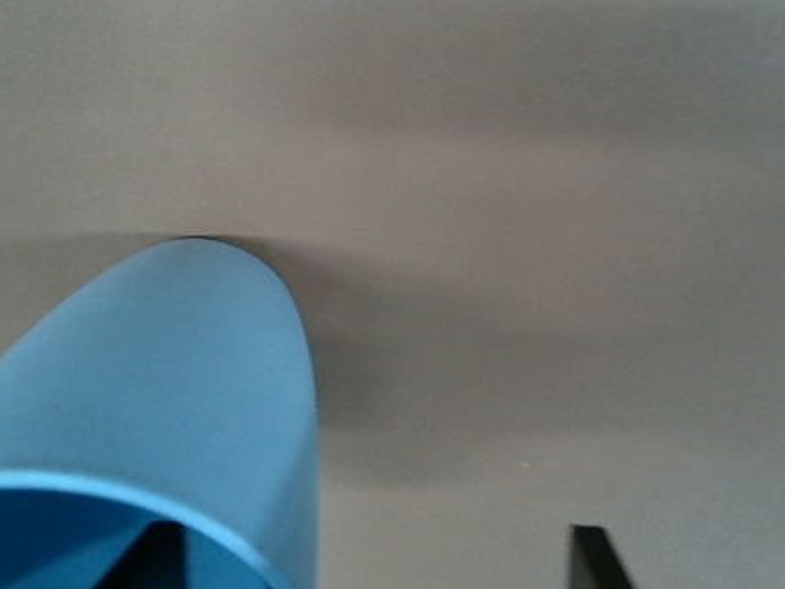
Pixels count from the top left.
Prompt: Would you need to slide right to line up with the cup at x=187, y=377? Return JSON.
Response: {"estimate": false}

